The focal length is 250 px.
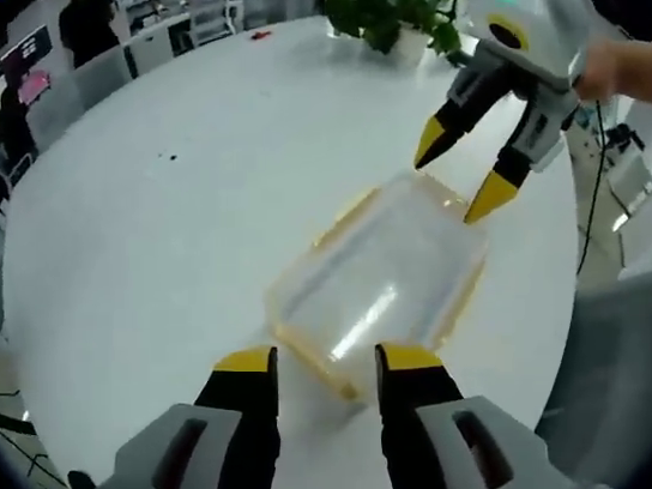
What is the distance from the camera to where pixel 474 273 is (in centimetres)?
24.3

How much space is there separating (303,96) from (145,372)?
469 mm

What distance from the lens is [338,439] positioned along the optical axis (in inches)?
6.54

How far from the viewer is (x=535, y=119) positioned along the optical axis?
0.111 m

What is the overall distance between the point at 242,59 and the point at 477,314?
0.737 m

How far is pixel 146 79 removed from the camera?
50.1 centimetres

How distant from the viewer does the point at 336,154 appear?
32.2cm

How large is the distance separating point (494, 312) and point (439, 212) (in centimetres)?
13.4

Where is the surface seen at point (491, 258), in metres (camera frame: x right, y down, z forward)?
(0.195, 0.019, 0.253)

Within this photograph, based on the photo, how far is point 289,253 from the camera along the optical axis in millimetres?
249

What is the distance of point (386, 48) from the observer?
0.470 m

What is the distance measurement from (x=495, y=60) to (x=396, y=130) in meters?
0.242

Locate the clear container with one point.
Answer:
(376, 282)

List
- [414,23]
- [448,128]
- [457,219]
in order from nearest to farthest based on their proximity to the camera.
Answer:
[448,128], [457,219], [414,23]

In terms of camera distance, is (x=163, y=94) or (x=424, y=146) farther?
(x=163, y=94)

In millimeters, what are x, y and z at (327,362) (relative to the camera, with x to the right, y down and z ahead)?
(1, 100, 200)

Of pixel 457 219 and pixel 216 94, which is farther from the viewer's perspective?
pixel 216 94

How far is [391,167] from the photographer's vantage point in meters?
0.315

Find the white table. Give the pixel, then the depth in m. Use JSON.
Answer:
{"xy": [179, 228], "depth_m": 0.258}
